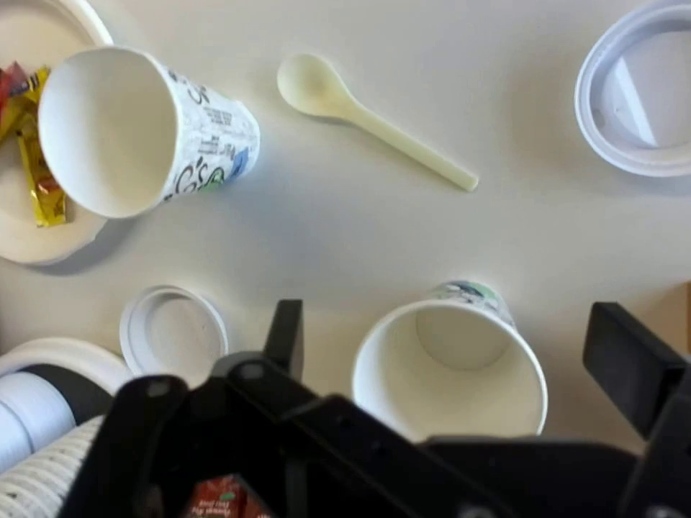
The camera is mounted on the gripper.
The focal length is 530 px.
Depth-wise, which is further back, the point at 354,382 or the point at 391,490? The point at 354,382
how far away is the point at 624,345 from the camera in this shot Around 13.8 centimetres
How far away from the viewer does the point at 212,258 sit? Around 39.6 centimetres
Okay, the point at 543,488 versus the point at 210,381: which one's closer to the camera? The point at 543,488
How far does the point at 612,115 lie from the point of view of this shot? Around 30.1 centimetres
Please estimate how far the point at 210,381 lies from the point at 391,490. Around 5.9 centimetres
